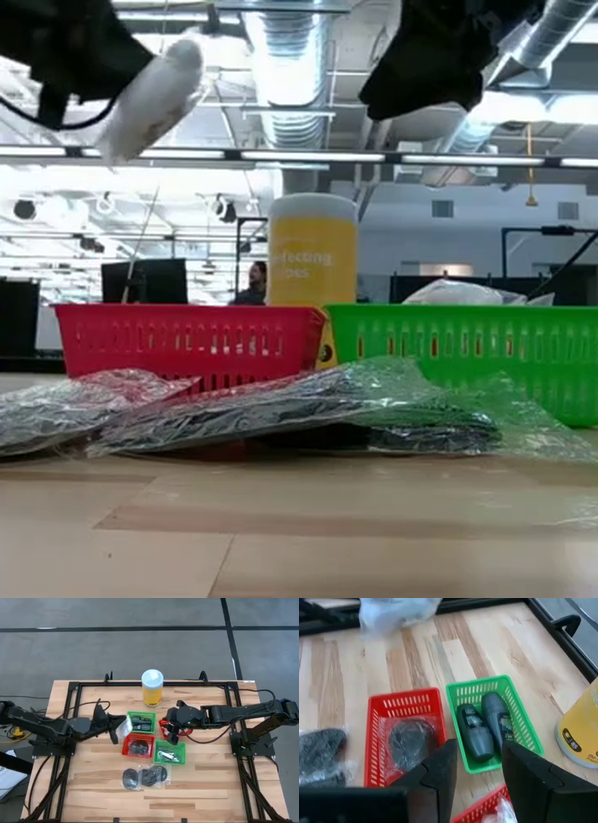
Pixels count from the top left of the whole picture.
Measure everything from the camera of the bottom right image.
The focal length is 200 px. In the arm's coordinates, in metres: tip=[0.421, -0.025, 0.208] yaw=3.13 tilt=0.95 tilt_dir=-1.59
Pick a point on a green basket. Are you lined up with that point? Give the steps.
Green basket: pixel (526, 717)
Going straight down, the gripper lands at: (464, 808)
Error right in the image ≈ 0.093 m
Error up in the image ≈ 0.121 m
Image right, in the arm's axes = (cos(yaw), sin(yaw)) = (cos(3.13), sin(3.13)) = (-1.000, 0.012)
Image up, in the arm's axes = (-sin(yaw), cos(yaw)) = (-0.012, -1.000)
Move = error right · image right + error up · image up = 0.093 · (-1.000, 0.012) + 0.121 · (-0.012, -1.000) = (-0.094, -0.120) m
Target = tip + move = (0.421, -0.025) + (-0.094, -0.120) = (0.327, -0.145) m
Distance to move = √((-0.094)² + (-0.120)²) = 0.152 m
Lined up (within 0.02 m)? 0.152 ≥ 0.02, so no
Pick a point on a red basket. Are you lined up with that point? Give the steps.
Red basket: pixel (379, 705)
Going straight down, the gripper lands at: (464, 808)
Error right in the image ≈ -0.141 m
Error up in the image ≈ 0.147 m
Image right, in the arm's axes = (cos(yaw), sin(yaw)) = (cos(3.13), sin(3.13)) = (-1.000, 0.012)
Image up, in the arm's axes = (-sin(yaw), cos(yaw)) = (-0.012, -1.000)
Move = error right · image right + error up · image up = -0.141 · (-1.000, 0.012) + 0.147 · (-0.012, -1.000) = (0.139, -0.149) m
Target = tip + move = (0.421, -0.025) + (0.139, -0.149) = (0.560, -0.174) m
Distance to move = √(0.139² + (-0.149)²) = 0.204 m
Lined up (within 0.02 m)? 0.204 ≥ 0.02, so no
